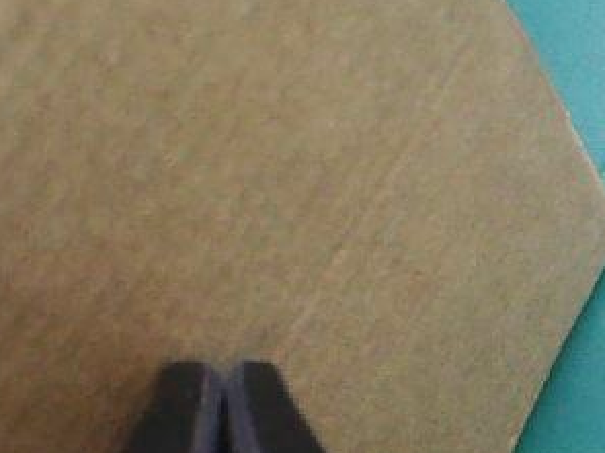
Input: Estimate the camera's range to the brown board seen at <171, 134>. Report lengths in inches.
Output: Roughly 3.9 inches from the viewpoint.
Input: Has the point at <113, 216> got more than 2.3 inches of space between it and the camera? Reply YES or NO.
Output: YES
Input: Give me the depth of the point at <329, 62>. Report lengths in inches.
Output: The camera is 4.5 inches from the point at <329, 62>.
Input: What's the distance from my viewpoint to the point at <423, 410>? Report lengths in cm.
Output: It's about 18.6 centimetres away.
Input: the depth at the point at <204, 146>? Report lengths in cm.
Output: 10.4 centimetres, roughly.
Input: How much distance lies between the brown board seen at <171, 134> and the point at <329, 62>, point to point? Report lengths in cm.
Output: About 2.3 centimetres apart.
